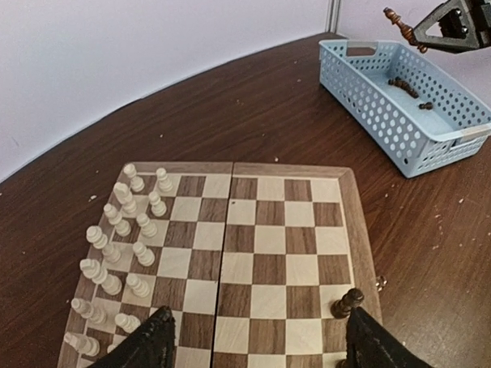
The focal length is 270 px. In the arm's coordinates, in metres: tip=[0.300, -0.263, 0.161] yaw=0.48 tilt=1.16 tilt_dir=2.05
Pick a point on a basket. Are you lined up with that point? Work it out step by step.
Basket: at (423, 140)
Going straight down, the gripper lands at: (261, 355)
Gap right in the picture ≈ 0.193 m
Gap up in the picture ≈ 0.204 m
Picture right, in the arm's axes = (cos(yaw), sin(yaw)) = (cos(0.48), sin(0.48)) = (0.887, 0.462)
Picture up, in the arm's axes = (-sin(yaw), cos(yaw)) = (-0.462, 0.887)
Move = gap right × picture right + gap up × picture up = 0.193 × (0.887, 0.462) + 0.204 × (-0.462, 0.887) = (0.077, 0.270) m
Target = tip + move = (0.300, -0.263) + (0.077, 0.270) = (0.377, 0.007) m
Length of the move = √(0.077² + 0.270²) = 0.281 m
Lined up (within 0.02 m)? 0.281 ≥ 0.02, so no
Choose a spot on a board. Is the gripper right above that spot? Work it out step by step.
Board: at (259, 246)
Going straight down, the gripper lands at: (261, 355)
Gap right in the picture ≈ -0.002 m
Gap up in the picture ≈ 0.102 m
Picture right, in the arm's axes = (cos(yaw), sin(yaw)) = (cos(0.48), sin(0.48)) = (0.887, 0.462)
Picture up, in the arm's axes = (-sin(yaw), cos(yaw)) = (-0.462, 0.887)
Move = gap right × picture right + gap up × picture up = -0.002 × (0.887, 0.462) + 0.102 × (-0.462, 0.887) = (-0.049, 0.090) m
Target = tip + move = (0.300, -0.263) + (-0.049, 0.090) = (0.251, -0.173) m
Length of the move = √((-0.049)² + 0.090²) = 0.102 m
Lined up (within 0.02 m)? 0.102 ≥ 0.02, so no
